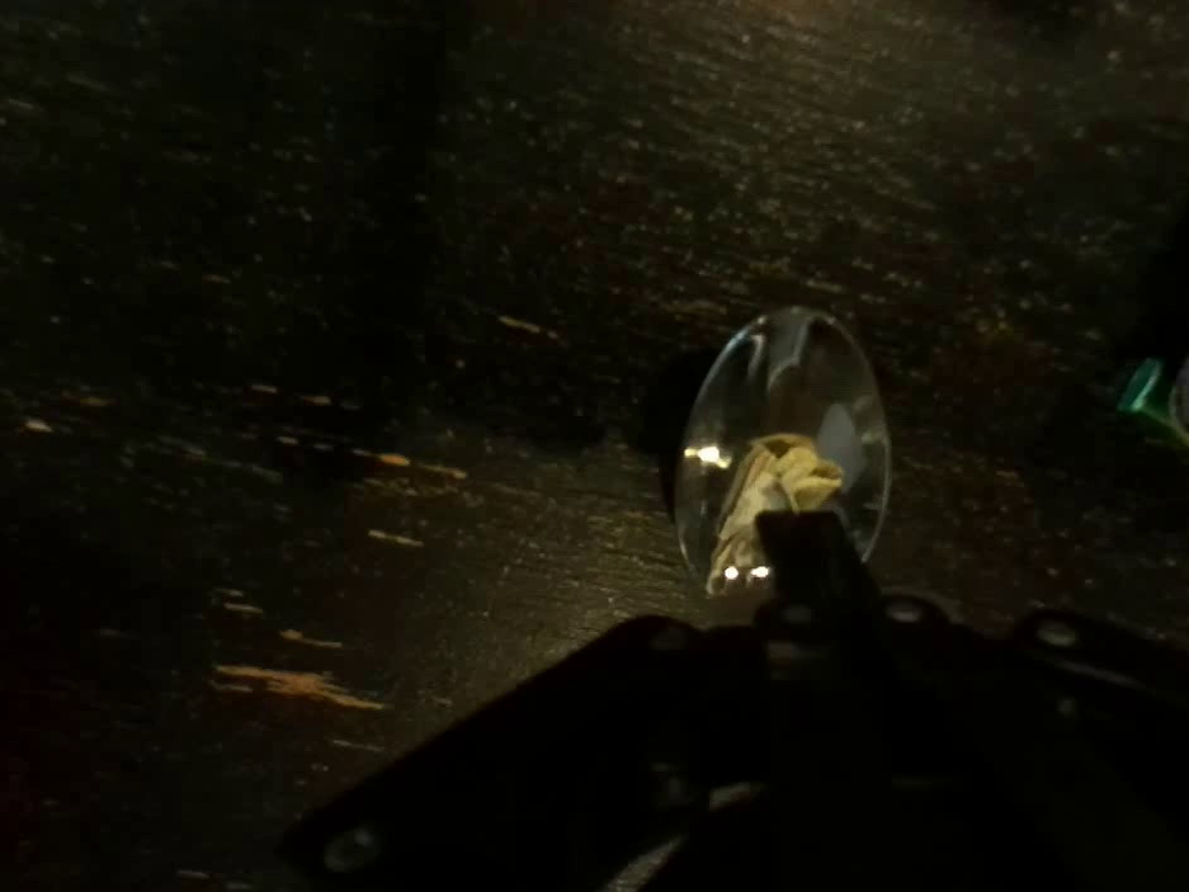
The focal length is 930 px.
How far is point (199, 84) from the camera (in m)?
0.160
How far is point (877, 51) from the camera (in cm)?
17.4
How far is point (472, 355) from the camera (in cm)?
17.7
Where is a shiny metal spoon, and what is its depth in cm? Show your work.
Pixel: (788, 446)
Edges: (677, 473), (885, 421)
Apparent size = sqrt((885 - 677)**2 + (473 - 421)**2) = 214 px
Physical size ~ 3.8 cm
Depth = focal length * physical size / apparent size = 930 * 3.8 / 214 = 16.5 cm
